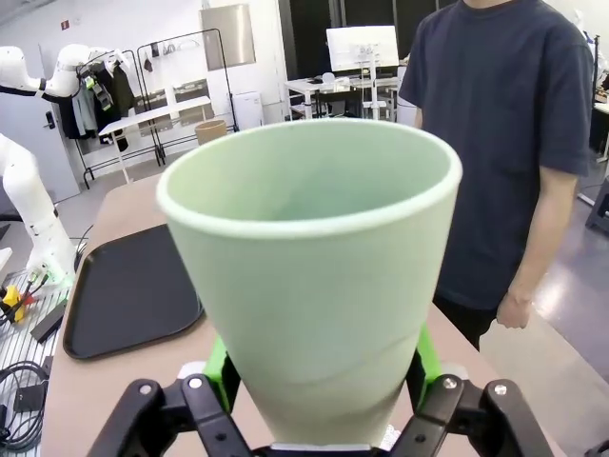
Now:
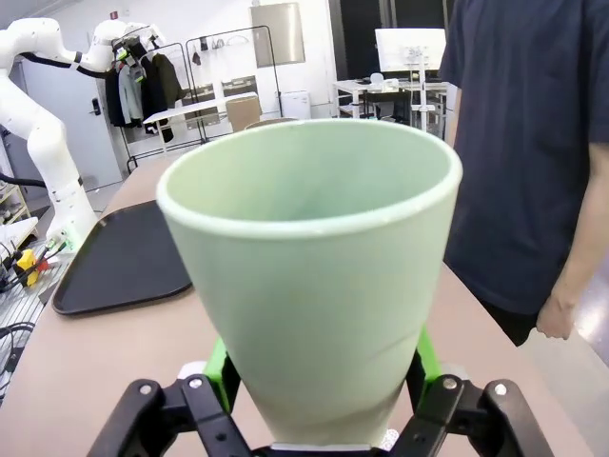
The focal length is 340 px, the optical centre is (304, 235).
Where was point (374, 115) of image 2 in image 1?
[326, 114]
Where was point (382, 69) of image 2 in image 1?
[333, 69]
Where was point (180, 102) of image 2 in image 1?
[133, 110]
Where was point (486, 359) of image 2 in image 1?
[458, 362]
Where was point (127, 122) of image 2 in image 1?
[82, 134]
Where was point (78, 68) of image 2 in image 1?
[43, 95]
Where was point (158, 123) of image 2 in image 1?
[113, 133]
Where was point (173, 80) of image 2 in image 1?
[126, 89]
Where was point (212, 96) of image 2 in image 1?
[164, 102]
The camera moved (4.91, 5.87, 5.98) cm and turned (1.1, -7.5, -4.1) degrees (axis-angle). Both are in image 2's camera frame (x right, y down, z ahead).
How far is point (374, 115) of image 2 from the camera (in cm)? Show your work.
In image 1: (326, 114)
Lens distortion: too large to triangulate
Depth: about 292.9 cm
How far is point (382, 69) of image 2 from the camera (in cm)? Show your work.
In image 1: (333, 69)
Lens distortion: too large to triangulate
Depth: about 286.0 cm
